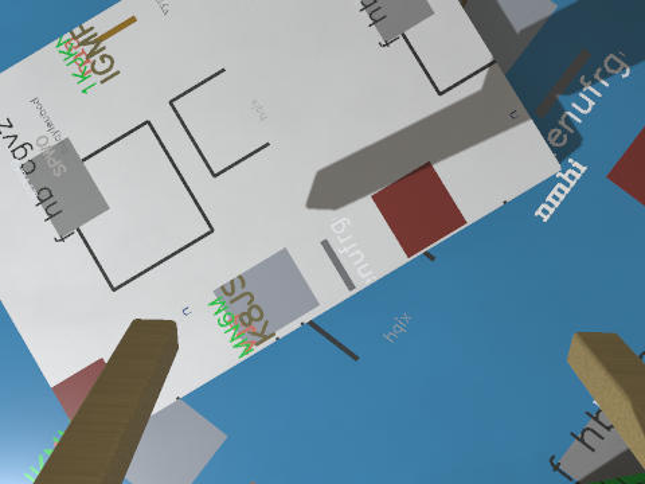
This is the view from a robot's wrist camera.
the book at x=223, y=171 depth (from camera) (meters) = 0.19
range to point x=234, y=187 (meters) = 0.19
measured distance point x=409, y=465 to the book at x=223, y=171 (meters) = 0.13
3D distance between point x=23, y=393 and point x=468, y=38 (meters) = 0.21
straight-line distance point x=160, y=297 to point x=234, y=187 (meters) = 0.05
